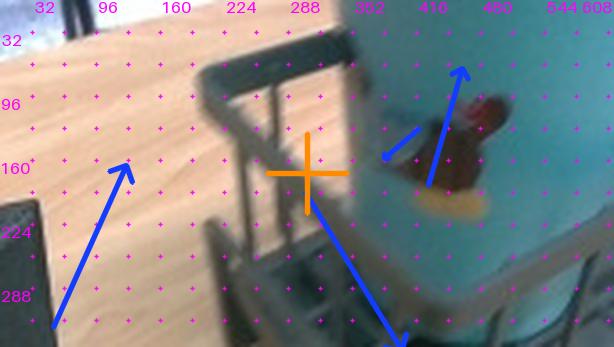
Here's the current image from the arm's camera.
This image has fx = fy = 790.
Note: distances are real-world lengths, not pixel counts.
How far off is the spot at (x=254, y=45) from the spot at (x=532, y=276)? Roughly 11.6 inches.
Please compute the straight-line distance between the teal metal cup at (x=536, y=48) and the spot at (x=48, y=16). Roughly 69.0 inches.
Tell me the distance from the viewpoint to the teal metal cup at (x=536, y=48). Roughly 5.2 inches.
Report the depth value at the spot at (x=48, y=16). Roughly 69.0 inches.
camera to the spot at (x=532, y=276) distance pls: Roughly 5.5 inches.
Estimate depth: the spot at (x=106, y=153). Roughly 13.4 inches.
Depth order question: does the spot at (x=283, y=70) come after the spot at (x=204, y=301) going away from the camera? No.
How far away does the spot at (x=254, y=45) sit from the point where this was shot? Roughly 16.3 inches.
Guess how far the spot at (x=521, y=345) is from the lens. Roughly 8.2 inches.
